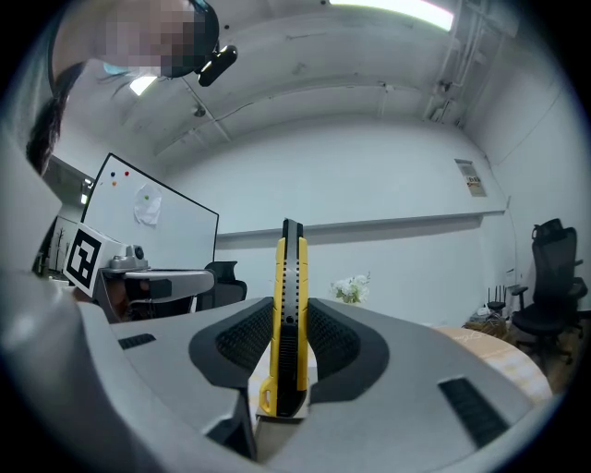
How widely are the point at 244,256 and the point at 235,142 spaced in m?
1.799

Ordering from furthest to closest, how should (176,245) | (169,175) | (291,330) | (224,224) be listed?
(169,175) → (224,224) → (176,245) → (291,330)

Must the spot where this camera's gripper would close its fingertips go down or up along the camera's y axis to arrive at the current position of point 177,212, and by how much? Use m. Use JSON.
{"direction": "up", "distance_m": 0.227}

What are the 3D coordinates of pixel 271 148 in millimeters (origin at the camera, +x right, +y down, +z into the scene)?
(-281, -1112, 1669)

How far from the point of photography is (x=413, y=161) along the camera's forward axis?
3.900ft

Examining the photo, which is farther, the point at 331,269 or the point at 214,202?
the point at 214,202

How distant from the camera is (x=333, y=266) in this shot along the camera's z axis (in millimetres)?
1262

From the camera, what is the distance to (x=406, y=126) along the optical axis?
1317mm

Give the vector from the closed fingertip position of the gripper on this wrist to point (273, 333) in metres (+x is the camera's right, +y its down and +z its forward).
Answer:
(-0.008, 0.028, -0.011)

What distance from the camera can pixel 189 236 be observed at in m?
1.112

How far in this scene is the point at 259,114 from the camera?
1.619 meters

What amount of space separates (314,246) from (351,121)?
1.752 meters

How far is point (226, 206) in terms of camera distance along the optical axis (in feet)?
5.196

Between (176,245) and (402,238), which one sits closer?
(176,245)

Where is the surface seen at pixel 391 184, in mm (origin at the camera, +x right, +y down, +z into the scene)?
(986, -484, 1194)

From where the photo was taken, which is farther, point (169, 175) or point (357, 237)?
point (169, 175)

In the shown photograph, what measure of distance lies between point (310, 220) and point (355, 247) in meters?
0.498

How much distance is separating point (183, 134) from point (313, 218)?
2592 millimetres

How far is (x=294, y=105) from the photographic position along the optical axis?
1520 millimetres

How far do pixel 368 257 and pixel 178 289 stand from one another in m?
1.385

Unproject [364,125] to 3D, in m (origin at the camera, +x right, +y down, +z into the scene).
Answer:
(0.941, -1.419, 1.456)

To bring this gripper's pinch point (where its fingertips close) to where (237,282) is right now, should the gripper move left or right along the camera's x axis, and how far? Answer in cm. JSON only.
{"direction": "left", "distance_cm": 40.0}

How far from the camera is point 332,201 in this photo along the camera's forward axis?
1.288m

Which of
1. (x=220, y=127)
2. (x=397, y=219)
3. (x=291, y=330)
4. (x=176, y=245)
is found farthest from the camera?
(x=220, y=127)

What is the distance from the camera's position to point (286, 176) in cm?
148.5

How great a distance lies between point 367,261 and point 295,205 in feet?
2.896

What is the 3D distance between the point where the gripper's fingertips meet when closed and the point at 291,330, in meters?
0.027
